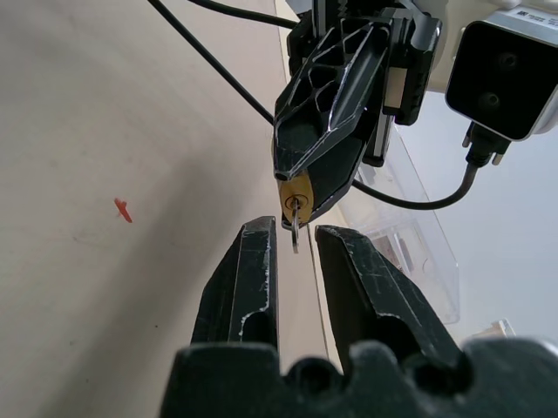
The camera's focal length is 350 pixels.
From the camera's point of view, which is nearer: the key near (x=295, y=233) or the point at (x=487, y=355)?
the point at (x=487, y=355)
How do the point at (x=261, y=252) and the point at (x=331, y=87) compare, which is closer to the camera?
the point at (x=261, y=252)
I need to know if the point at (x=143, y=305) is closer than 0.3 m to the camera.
yes
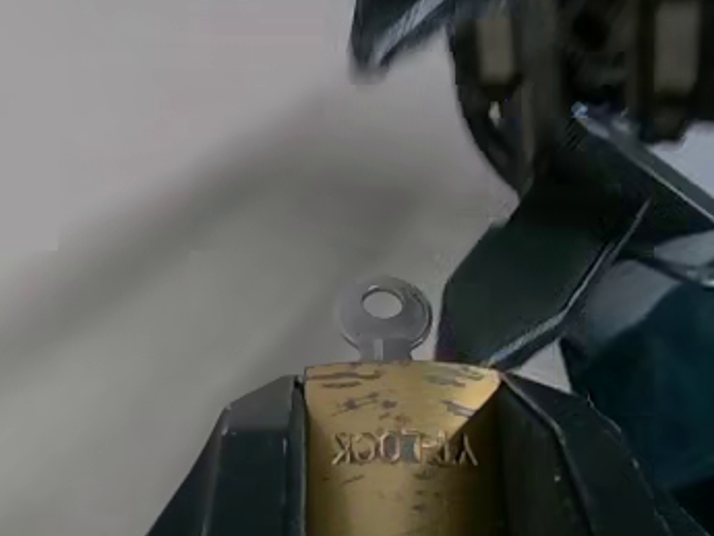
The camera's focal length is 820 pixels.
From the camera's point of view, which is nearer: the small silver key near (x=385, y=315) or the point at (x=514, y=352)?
the small silver key near (x=385, y=315)
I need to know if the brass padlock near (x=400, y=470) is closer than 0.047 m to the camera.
no
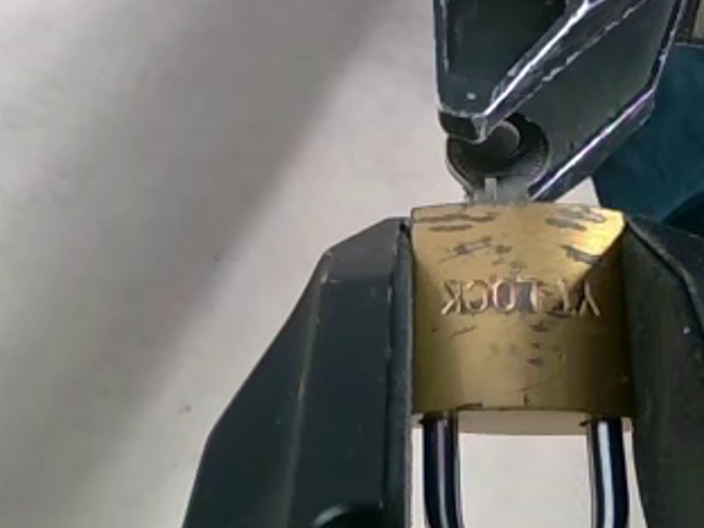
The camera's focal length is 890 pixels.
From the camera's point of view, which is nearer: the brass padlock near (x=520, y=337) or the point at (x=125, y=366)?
the brass padlock near (x=520, y=337)
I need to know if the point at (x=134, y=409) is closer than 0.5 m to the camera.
yes
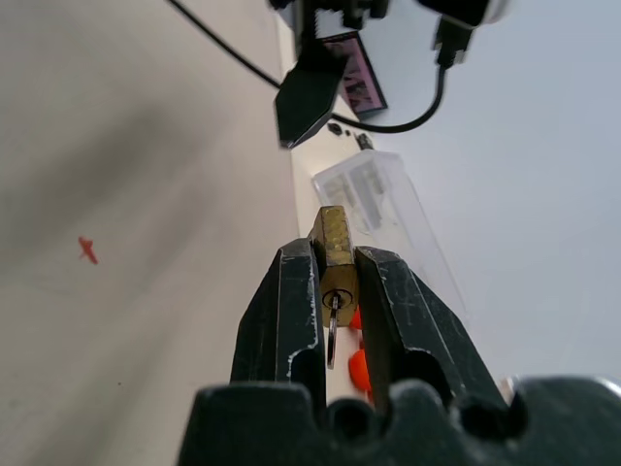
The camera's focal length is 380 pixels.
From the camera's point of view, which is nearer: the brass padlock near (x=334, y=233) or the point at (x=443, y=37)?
the brass padlock near (x=334, y=233)
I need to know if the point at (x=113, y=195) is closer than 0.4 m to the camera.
yes
